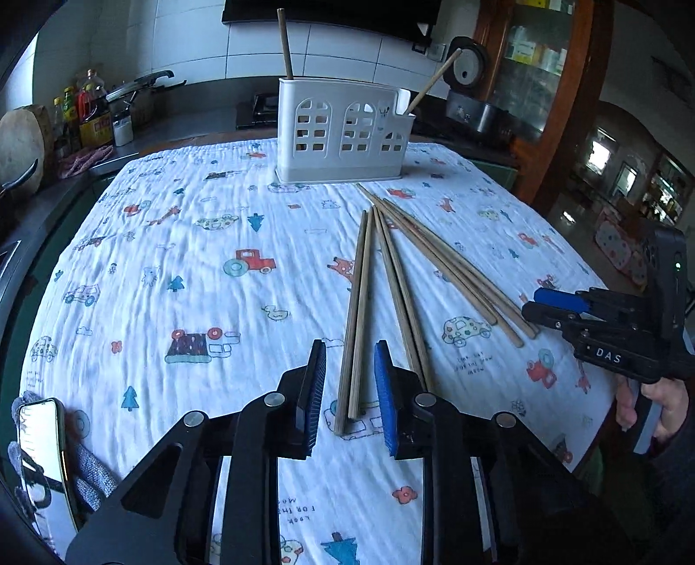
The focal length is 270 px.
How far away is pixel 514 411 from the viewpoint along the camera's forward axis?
15.5cm

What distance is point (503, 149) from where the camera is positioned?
958 millimetres

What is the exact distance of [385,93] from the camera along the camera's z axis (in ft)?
0.92

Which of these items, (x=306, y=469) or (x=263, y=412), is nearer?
(x=263, y=412)

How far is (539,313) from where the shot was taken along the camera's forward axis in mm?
186

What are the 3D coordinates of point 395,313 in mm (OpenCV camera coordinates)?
(35, 26, 207)

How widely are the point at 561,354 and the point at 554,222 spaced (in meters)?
1.44

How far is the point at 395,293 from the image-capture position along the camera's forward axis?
21.6cm

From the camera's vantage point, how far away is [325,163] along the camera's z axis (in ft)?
1.09

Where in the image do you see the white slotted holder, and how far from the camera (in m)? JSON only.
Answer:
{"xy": [342, 134], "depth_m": 0.310}

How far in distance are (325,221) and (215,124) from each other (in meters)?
0.62

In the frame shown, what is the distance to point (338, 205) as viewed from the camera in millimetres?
306

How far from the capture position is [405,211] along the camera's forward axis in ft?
1.05

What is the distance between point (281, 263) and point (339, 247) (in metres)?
0.06

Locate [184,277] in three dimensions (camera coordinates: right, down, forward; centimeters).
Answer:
(-14.2, -0.2, 19.7)

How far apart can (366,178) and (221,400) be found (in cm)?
33.8

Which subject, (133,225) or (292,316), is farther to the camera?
(133,225)

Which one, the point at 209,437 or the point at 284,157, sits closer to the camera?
the point at 209,437
